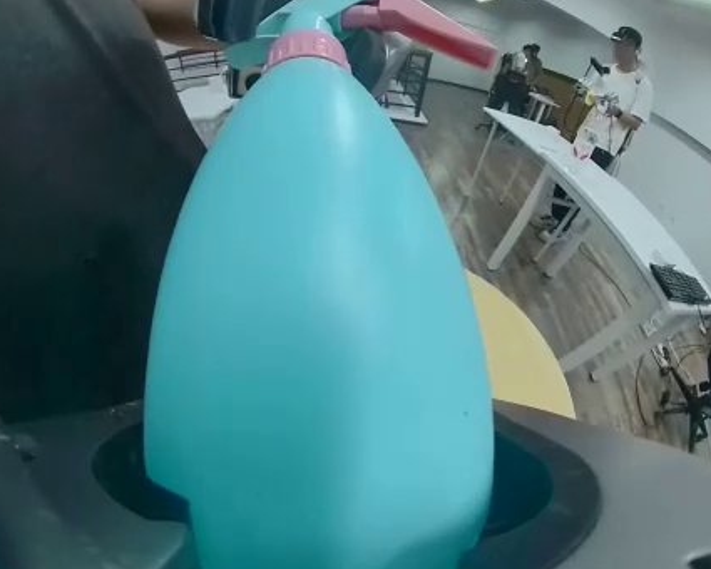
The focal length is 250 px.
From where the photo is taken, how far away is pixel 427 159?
281.5 centimetres

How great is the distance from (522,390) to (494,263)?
152.3 centimetres

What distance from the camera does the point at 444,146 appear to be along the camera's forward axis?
10.369 ft

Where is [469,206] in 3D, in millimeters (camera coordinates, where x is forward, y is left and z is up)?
(2247, -1092, 725)

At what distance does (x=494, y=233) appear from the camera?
203.2 centimetres

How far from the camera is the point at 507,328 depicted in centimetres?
47.9

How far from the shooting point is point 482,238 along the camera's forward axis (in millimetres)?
1966

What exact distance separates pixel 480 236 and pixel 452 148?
1.94 m

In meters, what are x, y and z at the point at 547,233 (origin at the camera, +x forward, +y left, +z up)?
(2.115, -1.866, 0.460)

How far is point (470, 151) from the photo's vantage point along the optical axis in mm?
3188

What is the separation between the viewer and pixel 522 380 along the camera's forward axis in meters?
0.41

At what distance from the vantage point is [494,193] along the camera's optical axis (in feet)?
8.13

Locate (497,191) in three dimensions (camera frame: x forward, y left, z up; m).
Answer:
(2.524, -1.596, 1.005)

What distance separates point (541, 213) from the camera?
235.8 centimetres

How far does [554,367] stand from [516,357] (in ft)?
0.31
